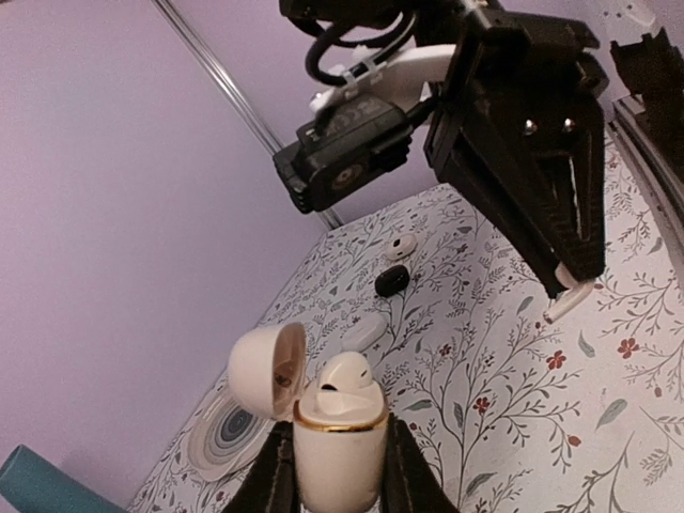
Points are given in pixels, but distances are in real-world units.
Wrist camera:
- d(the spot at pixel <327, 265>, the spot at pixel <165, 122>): 0.476 metres.
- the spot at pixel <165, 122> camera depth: 0.700 metres.
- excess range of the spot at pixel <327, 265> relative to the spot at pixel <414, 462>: 0.696 metres.
